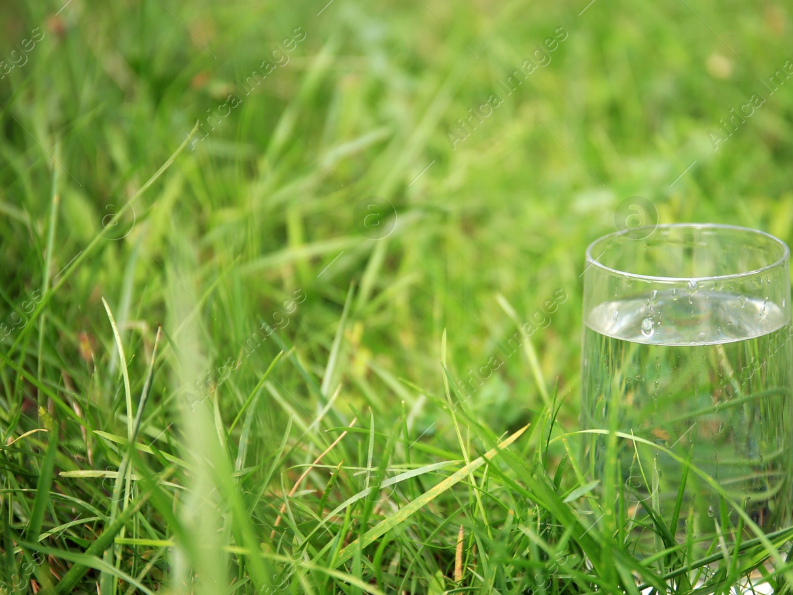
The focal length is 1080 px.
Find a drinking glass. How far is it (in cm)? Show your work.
Position in the image: (688, 383)
Endpoints: (685, 223), (694, 550)
Span in pixels = sqrt((694 - 685)**2 + (550 - 223)**2) = 327 px
Physical span ~ 10.8 cm
Depth = focal length * physical span / span in pixels = 1080 * 10.8 / 327 = 35.7 cm
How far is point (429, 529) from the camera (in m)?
0.365
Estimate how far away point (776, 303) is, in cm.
35.4
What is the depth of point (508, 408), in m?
0.446
